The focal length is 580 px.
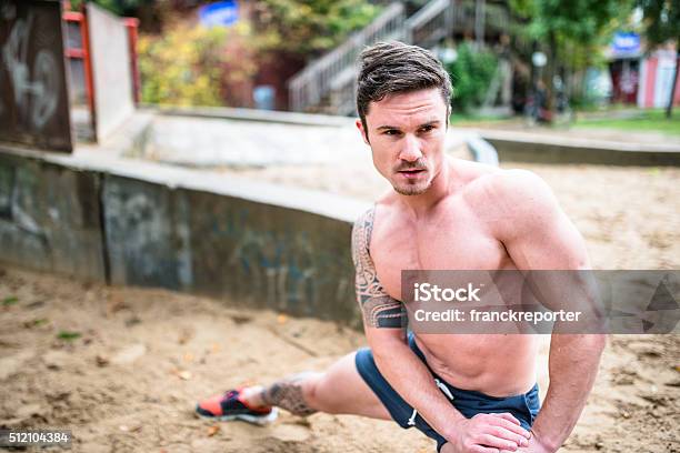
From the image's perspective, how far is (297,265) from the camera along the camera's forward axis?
383 centimetres

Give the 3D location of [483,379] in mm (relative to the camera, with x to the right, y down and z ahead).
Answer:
(491, 521, 1965)

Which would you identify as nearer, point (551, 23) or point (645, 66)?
point (551, 23)

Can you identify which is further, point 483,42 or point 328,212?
point 483,42

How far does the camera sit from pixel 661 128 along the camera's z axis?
13344 millimetres

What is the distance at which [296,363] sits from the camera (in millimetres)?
3412

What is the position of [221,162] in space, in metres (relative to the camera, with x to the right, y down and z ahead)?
(-1.47, -0.79, 7.16)

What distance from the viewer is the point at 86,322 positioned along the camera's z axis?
13.6 feet

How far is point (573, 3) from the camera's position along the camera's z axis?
14023mm

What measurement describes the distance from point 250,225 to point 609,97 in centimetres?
2895

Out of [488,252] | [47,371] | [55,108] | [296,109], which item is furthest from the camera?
[296,109]

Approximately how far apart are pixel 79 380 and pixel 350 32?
1670 cm

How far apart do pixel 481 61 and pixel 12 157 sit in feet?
54.9

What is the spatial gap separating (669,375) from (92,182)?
4168 millimetres

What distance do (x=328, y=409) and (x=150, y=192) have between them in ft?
8.50

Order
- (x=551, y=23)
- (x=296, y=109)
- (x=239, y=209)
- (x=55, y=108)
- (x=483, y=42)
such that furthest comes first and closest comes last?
(x=483, y=42)
(x=296, y=109)
(x=551, y=23)
(x=55, y=108)
(x=239, y=209)

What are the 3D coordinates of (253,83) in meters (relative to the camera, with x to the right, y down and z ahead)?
(-2.84, -4.70, 18.97)

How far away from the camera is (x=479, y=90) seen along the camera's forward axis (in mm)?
19391

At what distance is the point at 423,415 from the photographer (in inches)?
76.0

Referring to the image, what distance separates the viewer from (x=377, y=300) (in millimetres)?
2145

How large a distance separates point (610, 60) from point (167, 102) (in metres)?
22.7

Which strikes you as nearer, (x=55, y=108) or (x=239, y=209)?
(x=239, y=209)

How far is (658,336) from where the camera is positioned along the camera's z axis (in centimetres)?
312
